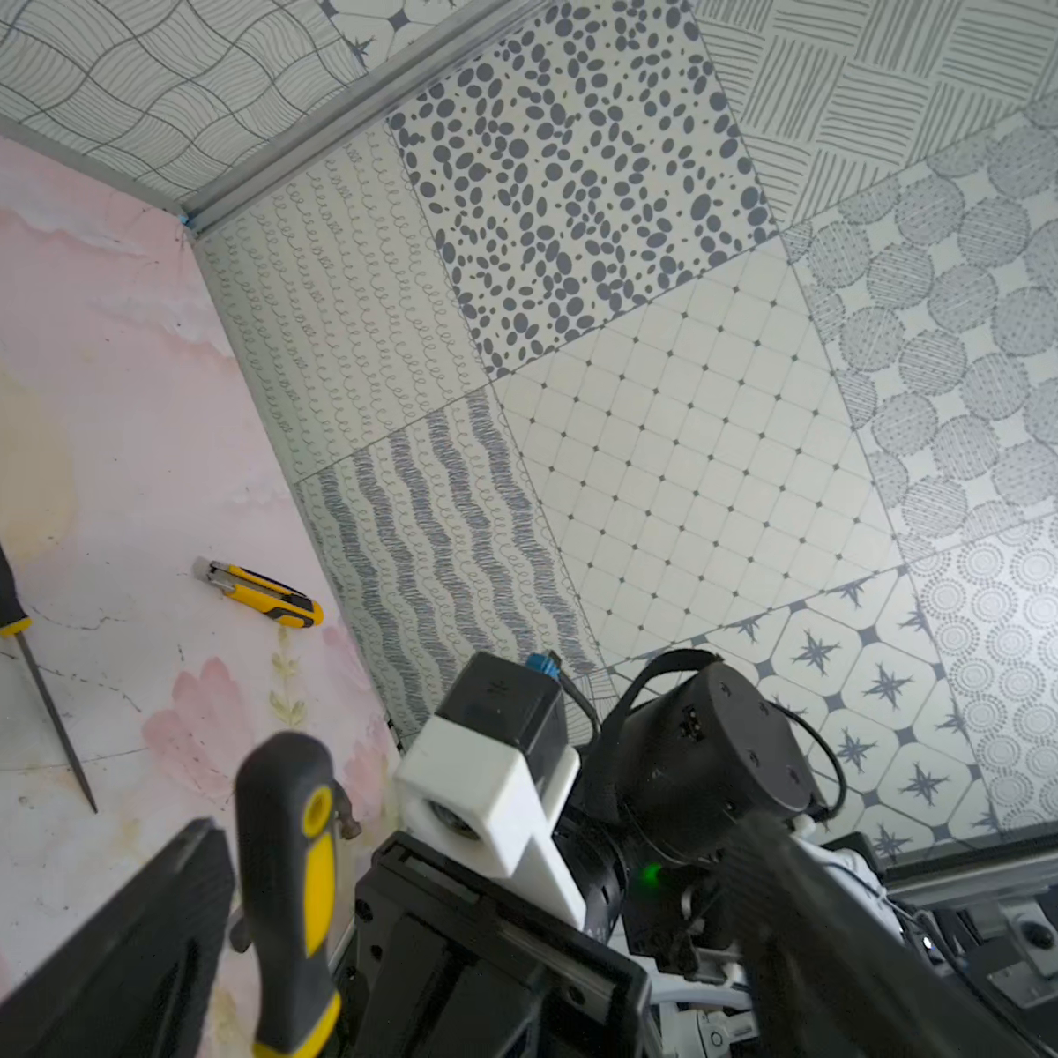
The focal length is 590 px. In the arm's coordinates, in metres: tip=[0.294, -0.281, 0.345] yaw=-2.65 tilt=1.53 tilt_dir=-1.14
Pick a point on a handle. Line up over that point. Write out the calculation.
Handle: at (290, 880)
Going straight down, the gripper lands at: (296, 919)
Offset right in the image ≈ -0.007 m
Offset up in the image ≈ 0.002 m
Image right, in the arm's axes = (cos(yaw), sin(yaw)) = (cos(-2.65), sin(-2.65)) = (-0.882, -0.472)
Image up, in the arm's axes = (-sin(yaw), cos(yaw)) = (0.472, -0.882)
Move = offset right × image right + offset up × image up = -0.007 × (-0.882, -0.472) + 0.002 × (0.472, -0.882) = (0.007, 0.002) m
Goal = tip + move = (0.294, -0.281) + (0.007, 0.002) = (0.301, -0.279) m
Distance to move = √(0.007² + 0.002²) = 0.007 m
Lined up to begin with (within 0.02 m)? 0.007 < 0.02, so yes
